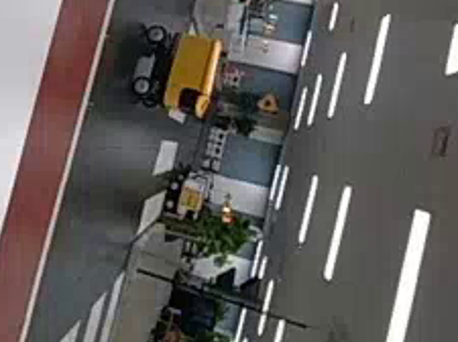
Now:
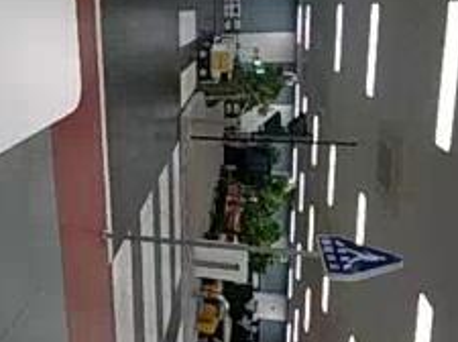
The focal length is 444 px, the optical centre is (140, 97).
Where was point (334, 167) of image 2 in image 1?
[279, 341]
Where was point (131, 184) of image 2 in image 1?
[60, 306]
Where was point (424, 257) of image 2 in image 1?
out of view
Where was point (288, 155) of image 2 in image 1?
[235, 316]
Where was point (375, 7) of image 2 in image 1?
[348, 189]
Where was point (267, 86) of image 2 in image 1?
[230, 237]
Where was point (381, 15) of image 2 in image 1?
[352, 199]
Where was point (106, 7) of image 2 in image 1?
[89, 118]
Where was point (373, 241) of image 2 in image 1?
out of view
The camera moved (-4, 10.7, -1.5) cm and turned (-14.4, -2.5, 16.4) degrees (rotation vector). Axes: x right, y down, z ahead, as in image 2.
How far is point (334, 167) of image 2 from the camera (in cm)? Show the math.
Match in image 1: (279, 341)
Lens distortion: small
Without the rotation = (279, 341) rotated by (14.4, 2.5, -16.4) degrees = (332, 168)
Parallax in x = 332 - 334 = -2 px, too small to triangulate
Estimated depth: about 847.0 cm
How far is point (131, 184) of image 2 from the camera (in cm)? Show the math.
Match in image 1: (60, 306)
Lens distortion: small
Without the rotation = (60, 306) rotated by (14.4, 2.5, -16.4) degrees = (127, 192)
Parallax in y = 192 - 184 = 8 px, too small to triangulate
Estimated depth: about 412.8 cm
